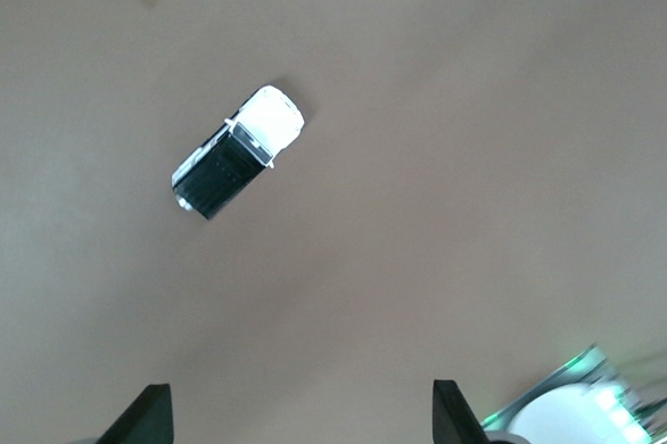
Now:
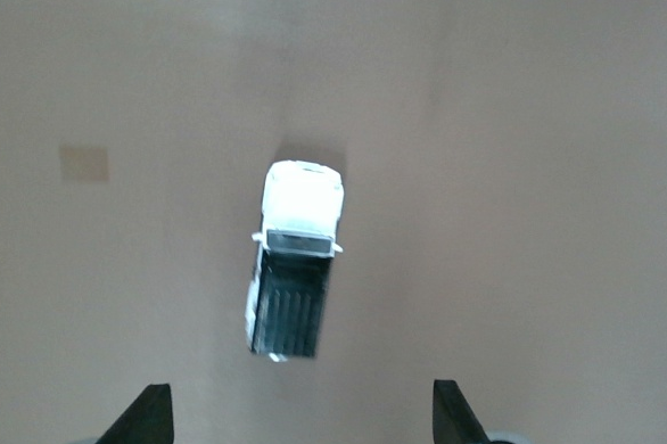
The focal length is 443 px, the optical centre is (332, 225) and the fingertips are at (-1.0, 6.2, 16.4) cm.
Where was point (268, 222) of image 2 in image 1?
[239, 118]
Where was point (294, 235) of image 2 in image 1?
[251, 137]
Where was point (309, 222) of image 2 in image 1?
[265, 136]
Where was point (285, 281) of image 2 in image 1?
[227, 161]
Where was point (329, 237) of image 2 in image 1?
[271, 155]
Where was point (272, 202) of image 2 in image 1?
[250, 108]
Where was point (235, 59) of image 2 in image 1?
[293, 3]
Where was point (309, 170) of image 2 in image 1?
[288, 105]
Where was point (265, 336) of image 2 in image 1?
[188, 186]
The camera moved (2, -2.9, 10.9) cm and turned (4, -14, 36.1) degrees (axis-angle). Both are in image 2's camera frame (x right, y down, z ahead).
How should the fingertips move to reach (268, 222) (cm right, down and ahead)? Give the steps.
Same point in image 1: (239, 118)
Lens distortion: small
With the camera's turn undone = (239, 118) rotated by (-4, 14, -36.1) degrees = (309, 191)
Shift in x = 309 − 268 = 41 px
Pixels from centre = 309 − 332 = -23 px
Depth = (focal length × move right − pixels from centre × move ahead) / shift = (443 × 2 − (-23) × 10.9) / 41 = (886 − (-250.7)) / 41 = 1136.7 / 41 = 27.7 cm
Right of the camera = (x − centre x) × depth / focal length = (268 − 332) × 27.7 / 443 = -4.0 cm
Down from the camera = (y − centre y) × depth / focal length = (222 − 225) × 27.7 / 443 = -0.2 cm
From the fingertips = (right, down, depth) − fingertips = (-4.0, -0.2, 27.7) − (-1.0, 6.2, 16.4) = (-3.0, -6.4, 11.3) cm
If I closed now, would that point be between the fingertips? no
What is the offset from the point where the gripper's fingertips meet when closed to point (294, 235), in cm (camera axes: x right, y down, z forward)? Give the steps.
Same point in image 1: (251, 137)
Lens distortion: small
With the camera's turn undone = (251, 137) rotated by (-4, 14, -36.1) degrees = (328, 199)
Shift in y = 199 − 235 = -36 px
Pixels from centre = 199 − 225 = -26 px
Depth = (focal length × move down − pixels from centre × move ahead) / shift = (443 × (-2.9) − (-26) × 10.9) / (-36) = (-1284.7 − (-283.4)) / (-36) = -1001.3 / (-36) = 27.8 cm
Right of the camera = (x − centre x) × depth / focal length = (294 − 332) × 27.8 / 443 = -2.4 cm
Down from the camera = (y − centre y) × depth / focal length = (235 − 225) × 27.8 / 443 = 0.6 cm
From the fingertips = (right, down, depth) − fingertips = (-2.4, 0.6, 27.8) − (-1.0, 6.2, 16.4) = (-1.4, -5.6, 11.4) cm
If I closed now, would that point be between the fingertips? no
